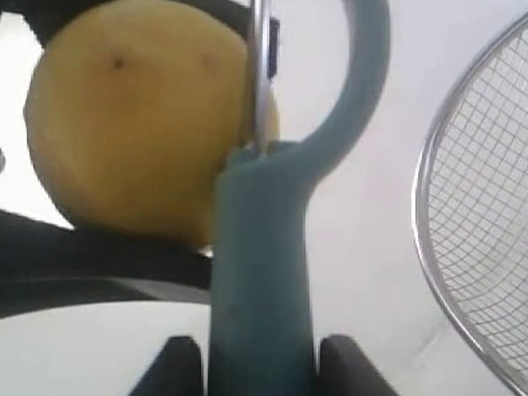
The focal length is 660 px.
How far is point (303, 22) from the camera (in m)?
0.520
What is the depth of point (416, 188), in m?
0.300
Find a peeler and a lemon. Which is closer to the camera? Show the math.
Peeler: pixel (263, 361), depth ≈ 10.1 cm
Lemon: pixel (138, 118), depth ≈ 12.3 cm
Compare the depths: 10.1 < 12.3
Closer to the camera: peeler
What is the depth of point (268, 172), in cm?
11.3
